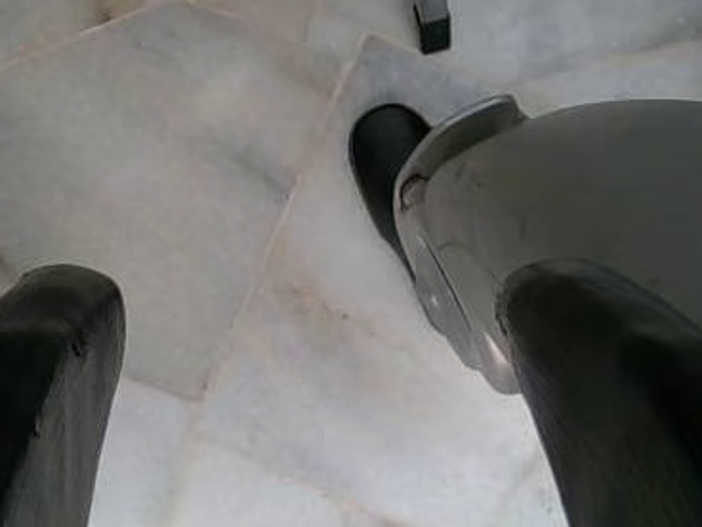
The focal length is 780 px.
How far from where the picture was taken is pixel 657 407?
0.07 meters

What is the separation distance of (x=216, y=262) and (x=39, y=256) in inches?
5.84

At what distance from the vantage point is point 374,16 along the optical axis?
0.58 meters

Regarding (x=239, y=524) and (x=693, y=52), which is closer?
(x=693, y=52)

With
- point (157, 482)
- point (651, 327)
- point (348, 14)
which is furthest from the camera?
point (157, 482)

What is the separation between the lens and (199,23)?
0.58 meters

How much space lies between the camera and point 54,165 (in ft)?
1.98

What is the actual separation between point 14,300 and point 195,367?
0.57 m

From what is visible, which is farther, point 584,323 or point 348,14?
point 348,14

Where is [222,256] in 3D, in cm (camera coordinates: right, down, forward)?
(-10.4, -0.5, 61.9)

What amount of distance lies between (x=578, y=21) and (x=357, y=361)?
30.8cm

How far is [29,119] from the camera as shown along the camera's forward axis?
0.59m

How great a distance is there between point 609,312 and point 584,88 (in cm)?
54.7

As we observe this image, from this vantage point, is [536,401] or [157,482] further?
[157,482]

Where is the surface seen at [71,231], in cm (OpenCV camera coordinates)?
(-22.8, -2.5, 61.4)

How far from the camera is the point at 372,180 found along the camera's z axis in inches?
23.34

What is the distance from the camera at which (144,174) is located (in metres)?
0.60

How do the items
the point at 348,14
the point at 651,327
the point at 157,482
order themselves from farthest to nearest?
1. the point at 157,482
2. the point at 348,14
3. the point at 651,327

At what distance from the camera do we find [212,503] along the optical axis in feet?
2.17

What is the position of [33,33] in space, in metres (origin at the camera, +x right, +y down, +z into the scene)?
(-0.248, -0.179, 0.581)

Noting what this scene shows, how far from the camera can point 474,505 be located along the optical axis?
662 mm

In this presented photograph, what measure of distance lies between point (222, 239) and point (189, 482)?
8.40 inches

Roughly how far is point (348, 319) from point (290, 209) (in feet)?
0.33
